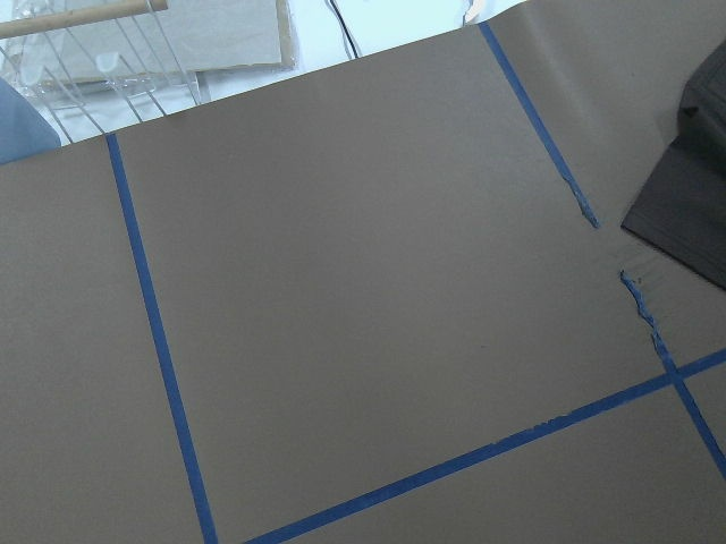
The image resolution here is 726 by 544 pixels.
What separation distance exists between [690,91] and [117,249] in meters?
0.59

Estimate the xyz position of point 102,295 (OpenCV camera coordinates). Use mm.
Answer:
(-231, 18, 468)

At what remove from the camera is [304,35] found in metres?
0.68

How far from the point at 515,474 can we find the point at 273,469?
194 millimetres

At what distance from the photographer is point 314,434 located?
17.02 inches

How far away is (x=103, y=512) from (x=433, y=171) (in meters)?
0.41

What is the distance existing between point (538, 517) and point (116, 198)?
0.46 meters

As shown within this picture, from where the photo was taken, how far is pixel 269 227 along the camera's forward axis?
1.604 feet

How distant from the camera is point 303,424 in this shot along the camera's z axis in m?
0.43

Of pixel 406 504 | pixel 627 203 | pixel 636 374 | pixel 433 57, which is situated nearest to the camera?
pixel 406 504

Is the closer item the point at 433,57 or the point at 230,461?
the point at 230,461

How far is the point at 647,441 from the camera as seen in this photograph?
43.1 cm

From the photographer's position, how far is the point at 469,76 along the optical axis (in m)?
0.54

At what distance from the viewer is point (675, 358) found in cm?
45.3

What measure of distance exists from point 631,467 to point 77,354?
0.47 m

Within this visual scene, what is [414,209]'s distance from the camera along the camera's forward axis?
1.625 feet

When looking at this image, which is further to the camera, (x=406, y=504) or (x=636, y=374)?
(x=636, y=374)

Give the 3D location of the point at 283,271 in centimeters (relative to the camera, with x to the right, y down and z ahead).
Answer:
(-7.3, -0.3, 47.6)

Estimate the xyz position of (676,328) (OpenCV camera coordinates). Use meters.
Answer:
(0.274, 0.046, 0.461)

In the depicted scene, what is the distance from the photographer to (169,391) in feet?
1.45

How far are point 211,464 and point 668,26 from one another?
631 mm

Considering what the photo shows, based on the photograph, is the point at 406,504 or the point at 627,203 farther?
the point at 627,203

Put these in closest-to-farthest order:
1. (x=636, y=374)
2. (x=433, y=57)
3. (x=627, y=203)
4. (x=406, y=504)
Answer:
(x=406, y=504) → (x=636, y=374) → (x=627, y=203) → (x=433, y=57)
